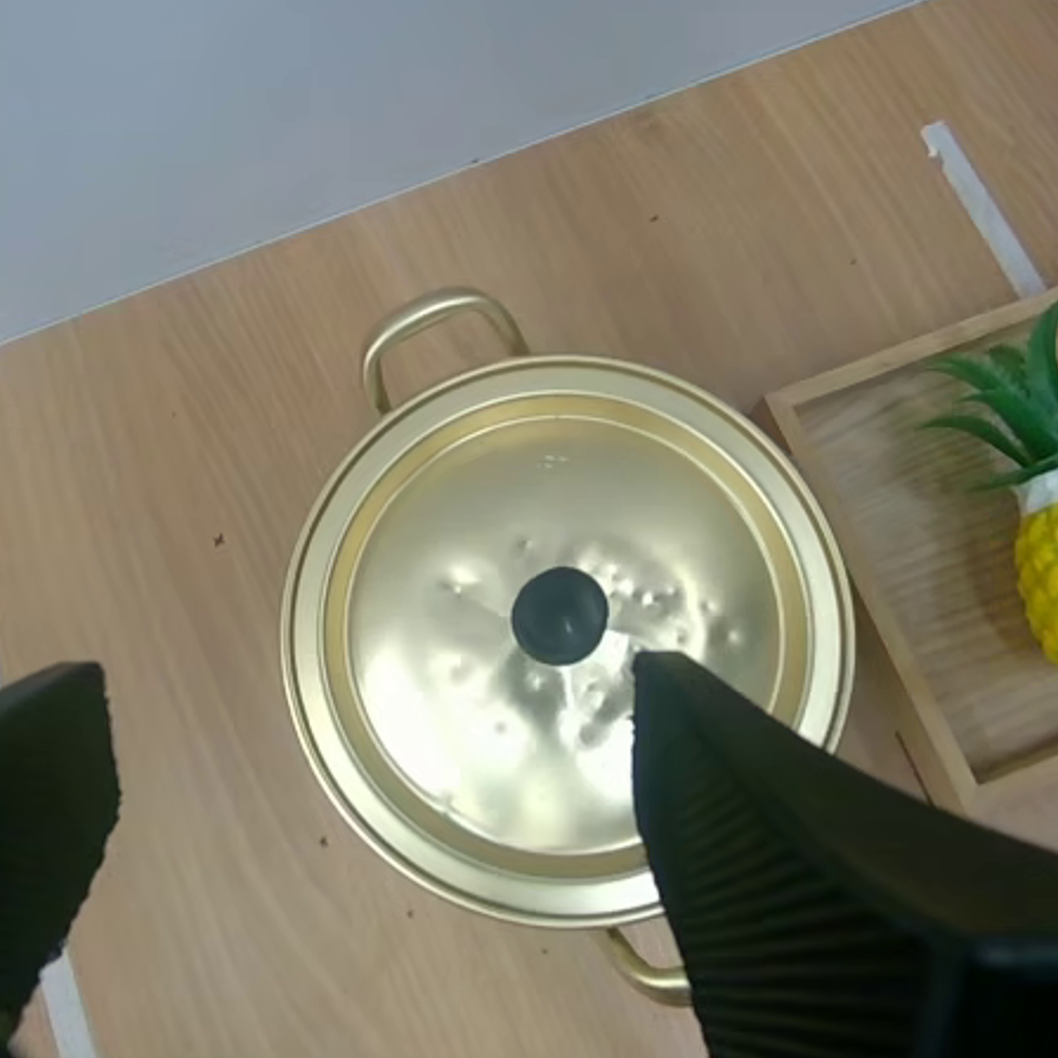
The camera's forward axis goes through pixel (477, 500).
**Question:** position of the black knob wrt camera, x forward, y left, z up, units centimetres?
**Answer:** (25.3, -2.4, -2.8)

